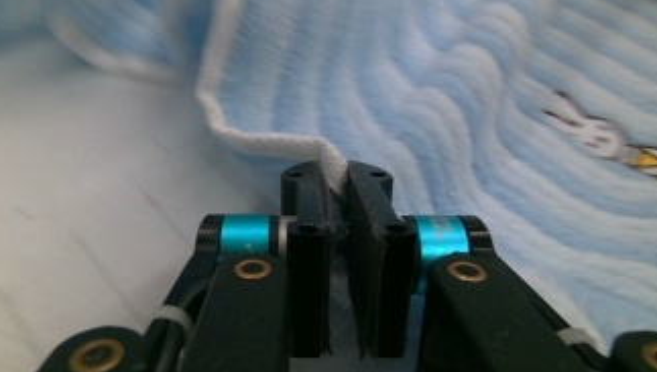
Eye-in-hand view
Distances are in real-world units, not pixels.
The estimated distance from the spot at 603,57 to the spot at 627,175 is 58mm.
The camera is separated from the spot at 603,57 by 181mm.
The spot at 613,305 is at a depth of 123mm.
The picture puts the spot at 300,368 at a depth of 100mm.
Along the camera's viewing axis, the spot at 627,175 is 150mm out.
